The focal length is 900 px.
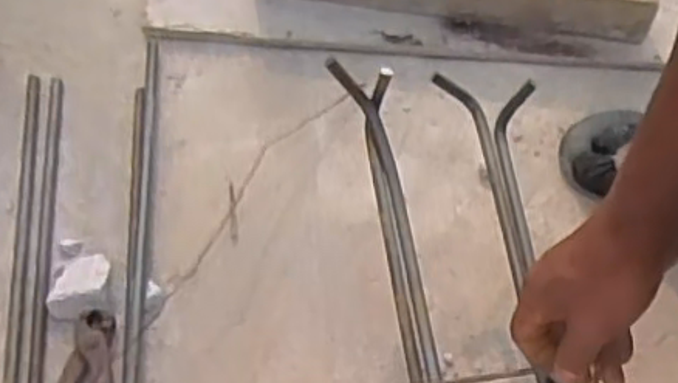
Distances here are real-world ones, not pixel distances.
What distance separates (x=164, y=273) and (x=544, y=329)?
0.352 metres

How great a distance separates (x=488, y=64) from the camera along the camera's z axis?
903 mm

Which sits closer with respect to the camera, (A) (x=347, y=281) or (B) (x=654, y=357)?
(B) (x=654, y=357)

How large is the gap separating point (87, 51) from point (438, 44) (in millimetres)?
350

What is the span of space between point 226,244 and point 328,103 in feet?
0.539

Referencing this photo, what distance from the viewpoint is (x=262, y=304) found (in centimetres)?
78.4

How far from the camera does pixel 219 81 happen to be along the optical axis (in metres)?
0.905

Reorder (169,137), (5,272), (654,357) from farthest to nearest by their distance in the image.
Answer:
(169,137), (5,272), (654,357)

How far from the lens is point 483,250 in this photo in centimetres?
80.9

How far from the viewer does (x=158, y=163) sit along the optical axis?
2.849 ft

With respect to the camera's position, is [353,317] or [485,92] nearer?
[353,317]

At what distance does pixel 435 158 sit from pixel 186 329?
270 mm

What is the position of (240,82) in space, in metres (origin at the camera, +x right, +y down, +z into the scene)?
(-0.092, -0.104, 0.899)

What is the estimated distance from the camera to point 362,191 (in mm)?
835

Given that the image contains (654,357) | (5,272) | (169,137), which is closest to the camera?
(654,357)

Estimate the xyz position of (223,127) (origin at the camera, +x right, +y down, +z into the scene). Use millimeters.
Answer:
(-105, -59, 872)

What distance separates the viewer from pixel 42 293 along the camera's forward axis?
0.786 meters

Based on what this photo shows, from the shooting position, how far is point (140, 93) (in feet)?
2.967

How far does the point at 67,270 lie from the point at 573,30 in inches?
20.56

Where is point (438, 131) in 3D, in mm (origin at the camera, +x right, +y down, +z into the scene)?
(96, -57, 853)

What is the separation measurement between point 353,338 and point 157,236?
7.59 inches

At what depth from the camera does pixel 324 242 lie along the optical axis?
0.815 metres
